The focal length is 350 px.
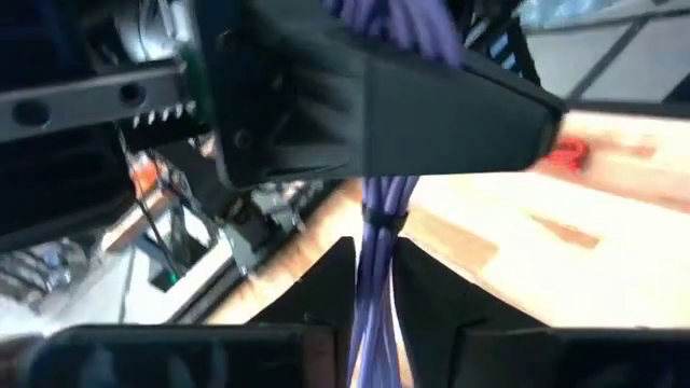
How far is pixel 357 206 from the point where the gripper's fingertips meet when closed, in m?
0.417

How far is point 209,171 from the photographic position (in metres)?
0.481

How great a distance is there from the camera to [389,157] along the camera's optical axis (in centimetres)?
8.0

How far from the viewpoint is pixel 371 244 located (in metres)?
0.094

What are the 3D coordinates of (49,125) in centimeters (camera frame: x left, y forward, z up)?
(7.1, 8.2, 1.7)

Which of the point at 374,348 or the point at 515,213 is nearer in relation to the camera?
the point at 374,348

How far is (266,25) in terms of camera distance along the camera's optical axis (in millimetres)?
81

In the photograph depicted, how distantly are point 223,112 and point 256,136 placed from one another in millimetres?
11

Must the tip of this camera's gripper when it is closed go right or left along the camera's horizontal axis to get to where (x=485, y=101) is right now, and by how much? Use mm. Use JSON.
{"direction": "right", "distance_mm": 20}

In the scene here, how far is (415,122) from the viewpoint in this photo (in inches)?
3.04

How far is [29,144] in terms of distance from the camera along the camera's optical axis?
0.289 feet

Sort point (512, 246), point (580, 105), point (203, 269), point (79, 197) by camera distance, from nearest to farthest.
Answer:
point (79, 197), point (512, 246), point (580, 105), point (203, 269)

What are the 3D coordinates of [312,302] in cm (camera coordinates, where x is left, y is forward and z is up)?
(0.7, 6.5, -2.0)

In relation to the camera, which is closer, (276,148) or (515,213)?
(276,148)

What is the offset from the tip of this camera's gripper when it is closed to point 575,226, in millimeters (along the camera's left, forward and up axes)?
(-188, 193, -7)

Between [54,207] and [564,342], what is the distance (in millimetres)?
118

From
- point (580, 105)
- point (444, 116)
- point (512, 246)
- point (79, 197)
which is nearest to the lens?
point (444, 116)

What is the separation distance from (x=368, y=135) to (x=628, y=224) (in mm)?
298

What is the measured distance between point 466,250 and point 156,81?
0.326 meters

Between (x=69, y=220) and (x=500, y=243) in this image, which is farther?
(x=500, y=243)

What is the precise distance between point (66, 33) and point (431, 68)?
8.6cm

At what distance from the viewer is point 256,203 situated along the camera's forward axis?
0.558 metres

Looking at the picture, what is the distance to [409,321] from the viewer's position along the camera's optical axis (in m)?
0.086

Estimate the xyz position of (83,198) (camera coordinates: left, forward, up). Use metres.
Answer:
(0.074, 0.097, 0.000)

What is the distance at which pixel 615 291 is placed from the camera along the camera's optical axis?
0.823 feet

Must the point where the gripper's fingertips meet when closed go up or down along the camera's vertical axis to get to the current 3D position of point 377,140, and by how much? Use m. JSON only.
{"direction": "up", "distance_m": 0.032}

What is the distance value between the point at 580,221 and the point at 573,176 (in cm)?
5.7
